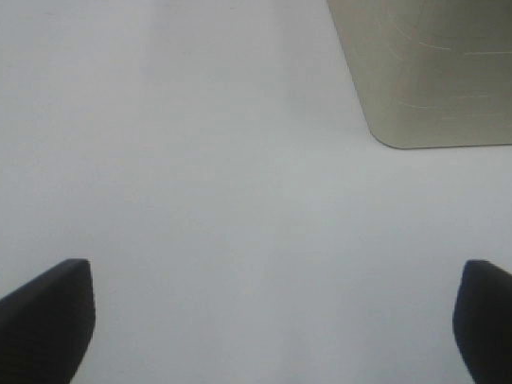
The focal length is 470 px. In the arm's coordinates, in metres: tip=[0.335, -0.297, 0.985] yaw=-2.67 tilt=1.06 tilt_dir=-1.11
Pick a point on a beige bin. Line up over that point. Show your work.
Beige bin: pixel (445, 55)
Going straight down, the gripper lands: below the picture
Error right in the picture ≈ 0.140 m
Error up in the picture ≈ 0.254 m
Picture right, in the arm's axes = (cos(yaw), sin(yaw)) = (cos(-2.67), sin(-2.67)) = (-0.891, -0.454)
Picture up, in the arm's axes = (-sin(yaw), cos(yaw)) = (0.454, -0.891)
Move = error right · picture right + error up · picture up = 0.140 · (-0.891, -0.454) + 0.254 · (0.454, -0.891) = (-0.009, -0.290) m
Goal = tip + move = (0.335, -0.297) + (-0.009, -0.290) = (0.326, -0.587) m
Distance to move = √((-0.009)² + (-0.290)²) = 0.290 m
Lined up to begin with (within 0.02 m)? 0.290 ≥ 0.02, so no
